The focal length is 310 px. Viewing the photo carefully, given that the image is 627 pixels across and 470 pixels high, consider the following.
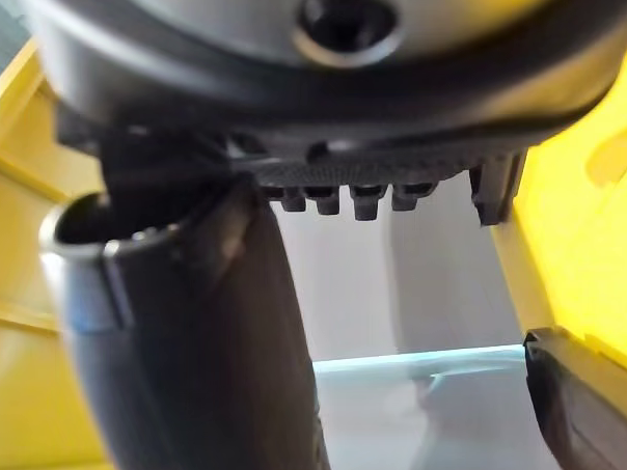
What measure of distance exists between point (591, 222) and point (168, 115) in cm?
10.0

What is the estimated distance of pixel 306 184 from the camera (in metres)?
0.078

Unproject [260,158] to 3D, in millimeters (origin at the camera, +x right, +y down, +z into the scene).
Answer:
(-11, -15, 63)

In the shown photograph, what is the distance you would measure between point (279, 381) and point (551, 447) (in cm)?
6.9

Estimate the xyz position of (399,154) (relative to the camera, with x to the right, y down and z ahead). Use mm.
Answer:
(18, -17, 65)

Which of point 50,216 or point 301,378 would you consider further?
point 301,378

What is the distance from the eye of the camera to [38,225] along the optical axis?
0.147 metres

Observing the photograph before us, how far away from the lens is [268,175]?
70mm

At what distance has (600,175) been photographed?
0.223 feet

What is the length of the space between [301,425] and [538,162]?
9.4cm

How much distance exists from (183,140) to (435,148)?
5.0cm

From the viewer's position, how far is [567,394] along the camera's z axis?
6.7 cm

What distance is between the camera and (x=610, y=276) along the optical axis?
7.4 cm

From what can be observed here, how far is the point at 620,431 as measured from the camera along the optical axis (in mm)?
61

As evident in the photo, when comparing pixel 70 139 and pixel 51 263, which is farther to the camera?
pixel 70 139

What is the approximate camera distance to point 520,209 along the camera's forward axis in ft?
0.327

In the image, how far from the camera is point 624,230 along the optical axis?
0.226ft

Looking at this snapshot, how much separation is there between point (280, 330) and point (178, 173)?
0.126 feet

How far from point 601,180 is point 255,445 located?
9.4 cm

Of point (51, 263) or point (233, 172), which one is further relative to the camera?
point (233, 172)

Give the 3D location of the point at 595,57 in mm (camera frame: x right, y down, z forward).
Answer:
(46, -29, 50)
